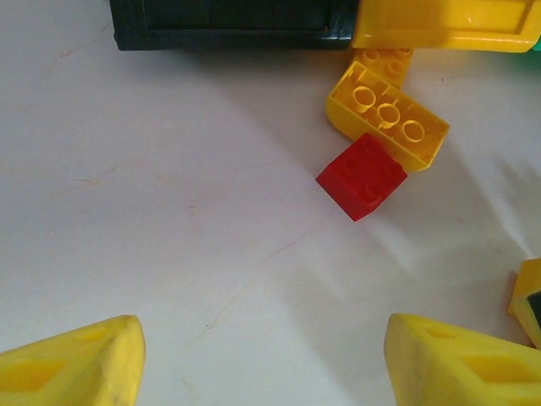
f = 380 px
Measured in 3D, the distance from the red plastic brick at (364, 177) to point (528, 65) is 17.9 cm.
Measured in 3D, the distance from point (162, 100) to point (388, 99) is 12.3 cm.
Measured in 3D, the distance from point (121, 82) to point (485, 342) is 19.6 cm.
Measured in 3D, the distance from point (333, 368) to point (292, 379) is 2.0 cm.
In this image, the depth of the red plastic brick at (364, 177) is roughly 18.7 cm.
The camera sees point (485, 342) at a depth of 7.6 cm.
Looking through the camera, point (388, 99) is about 20.5 cm away.
